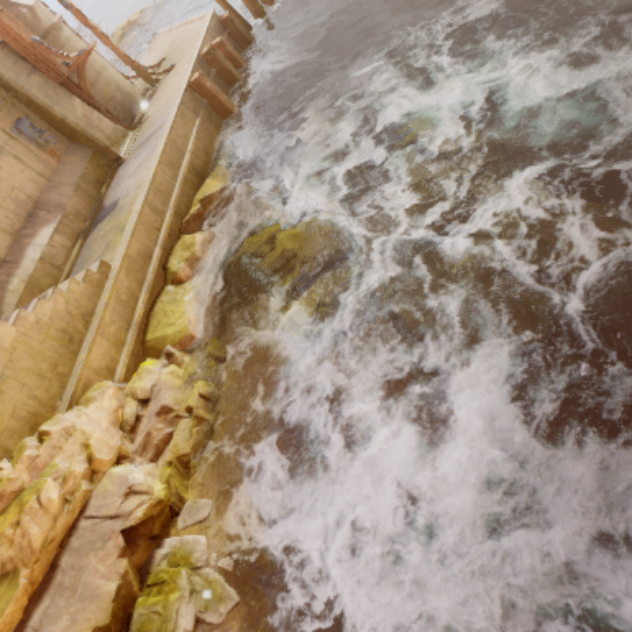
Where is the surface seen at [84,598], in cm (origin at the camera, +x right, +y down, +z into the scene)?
(-288, 344, 662)

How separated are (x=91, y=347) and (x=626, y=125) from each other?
8707 mm

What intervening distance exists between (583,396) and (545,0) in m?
8.02

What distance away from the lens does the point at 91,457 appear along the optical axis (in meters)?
7.78

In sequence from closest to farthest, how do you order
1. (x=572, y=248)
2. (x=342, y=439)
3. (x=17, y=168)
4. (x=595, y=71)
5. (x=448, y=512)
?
(x=448, y=512) < (x=572, y=248) < (x=342, y=439) < (x=595, y=71) < (x=17, y=168)

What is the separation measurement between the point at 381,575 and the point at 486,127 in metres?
6.62

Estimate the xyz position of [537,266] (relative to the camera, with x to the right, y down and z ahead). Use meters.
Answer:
(2.58, -0.61, 6.36)

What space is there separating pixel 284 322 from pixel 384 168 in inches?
139

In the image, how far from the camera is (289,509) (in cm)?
684

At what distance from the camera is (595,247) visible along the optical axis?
6079 millimetres

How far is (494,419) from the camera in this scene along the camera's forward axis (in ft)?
19.6

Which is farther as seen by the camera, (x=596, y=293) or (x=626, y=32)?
(x=626, y=32)

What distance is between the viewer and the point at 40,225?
11.8m

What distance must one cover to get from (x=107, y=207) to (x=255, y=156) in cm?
422

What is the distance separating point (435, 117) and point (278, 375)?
5316mm

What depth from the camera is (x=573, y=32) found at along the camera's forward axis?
28.2 ft

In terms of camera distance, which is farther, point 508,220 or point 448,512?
point 508,220

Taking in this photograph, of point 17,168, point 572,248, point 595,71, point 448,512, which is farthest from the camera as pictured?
point 17,168

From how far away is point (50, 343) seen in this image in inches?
336

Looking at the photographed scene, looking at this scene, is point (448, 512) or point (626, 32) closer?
point (448, 512)

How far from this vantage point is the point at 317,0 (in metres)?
17.8

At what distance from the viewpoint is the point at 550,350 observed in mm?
6011

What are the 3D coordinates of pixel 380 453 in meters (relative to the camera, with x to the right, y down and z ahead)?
(0.73, 1.61, 6.52)
